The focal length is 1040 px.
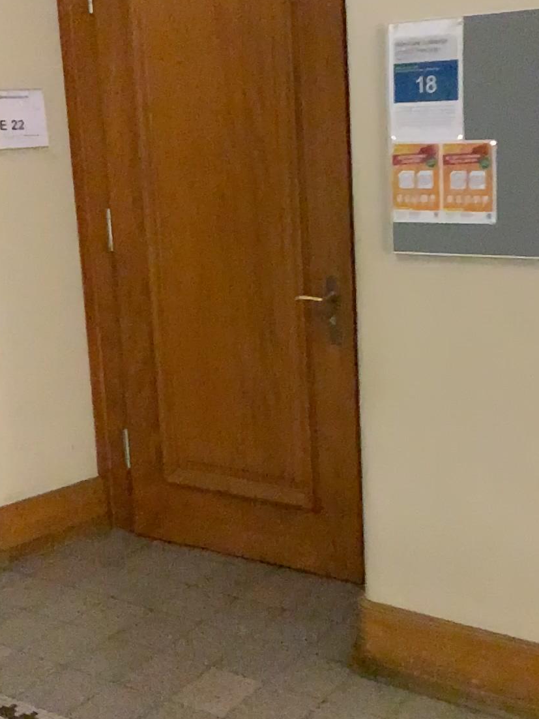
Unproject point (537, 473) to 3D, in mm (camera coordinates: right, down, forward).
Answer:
(688, 293, 2641)

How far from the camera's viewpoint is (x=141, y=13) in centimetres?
364

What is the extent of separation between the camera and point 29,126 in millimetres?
3872

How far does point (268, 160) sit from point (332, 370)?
2.44ft

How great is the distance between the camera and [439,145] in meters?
2.57

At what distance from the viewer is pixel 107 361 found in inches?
161

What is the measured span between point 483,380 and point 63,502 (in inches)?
82.0

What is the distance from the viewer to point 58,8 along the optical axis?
3.88 metres

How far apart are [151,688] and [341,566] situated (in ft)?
2.90

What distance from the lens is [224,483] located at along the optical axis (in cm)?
390

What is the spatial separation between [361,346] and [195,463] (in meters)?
1.30

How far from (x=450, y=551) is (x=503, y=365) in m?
0.57

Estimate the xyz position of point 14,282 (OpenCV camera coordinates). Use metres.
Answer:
(-0.94, -0.29, 3.92)

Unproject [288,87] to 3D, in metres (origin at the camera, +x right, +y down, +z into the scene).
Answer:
(0.06, -0.89, 3.37)

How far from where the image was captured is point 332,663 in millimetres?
3114

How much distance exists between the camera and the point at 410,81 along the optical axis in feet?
8.47

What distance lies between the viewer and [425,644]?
2922 millimetres
